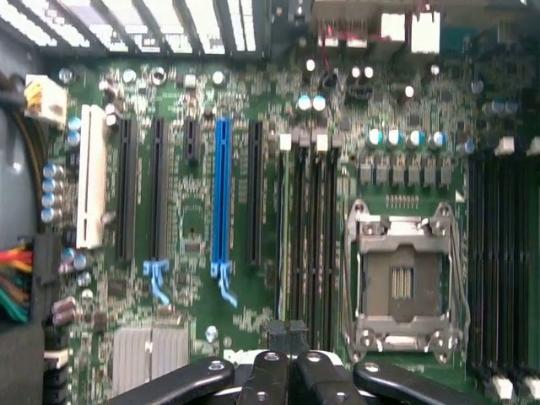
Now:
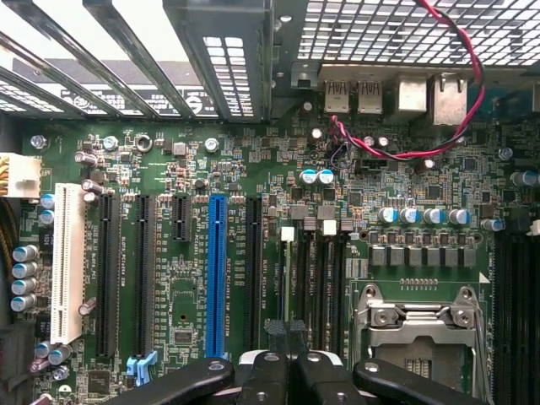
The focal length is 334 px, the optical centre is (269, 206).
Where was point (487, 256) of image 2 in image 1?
[462, 178]
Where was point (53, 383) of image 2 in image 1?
[77, 289]
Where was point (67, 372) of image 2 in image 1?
[89, 280]
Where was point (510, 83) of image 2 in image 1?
[478, 18]
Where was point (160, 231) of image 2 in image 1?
[173, 154]
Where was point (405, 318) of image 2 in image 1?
[389, 228]
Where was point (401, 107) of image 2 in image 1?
[382, 36]
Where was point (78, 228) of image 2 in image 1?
[100, 149]
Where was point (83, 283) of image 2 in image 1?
[104, 199]
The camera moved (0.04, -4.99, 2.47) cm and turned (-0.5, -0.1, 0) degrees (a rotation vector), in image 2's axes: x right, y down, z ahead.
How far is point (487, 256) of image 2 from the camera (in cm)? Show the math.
Same point in image 1: (462, 178)
Lens distortion: small
With the camera's turn undone = (462, 178) rotated by (0.5, 0.1, 0) degrees = (463, 175)
Parallax in y = 175 - 256 = -81 px
Pixels from centre = 175 - 206 = -31 px
Depth = (focal length * move down - pixels from centre * move ahead) / parallax = (334 * (-4.99) - (-31) * 2.47) / (-81) = (-1666.66 - (-76.57)) / (-81) = -1590.09 / (-81) = 19.6 cm
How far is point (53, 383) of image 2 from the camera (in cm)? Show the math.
Same point in image 1: (77, 289)
Lens distortion: small
With the camera's turn undone = (77, 289) rotated by (0.5, 0.1, 0) degrees = (78, 286)
Parallax in y = 286 - 383 = -97 px
Pixels from centre = 286 - 206 = 80 px
Depth = (focal length * move down - pixels from centre * move ahead) / parallax = (334 * (-4.99) - 80 * 2.47) / (-97) = (-1666.66 - 197.6) / (-97) = -1864.26 / (-97) = 19.2 cm
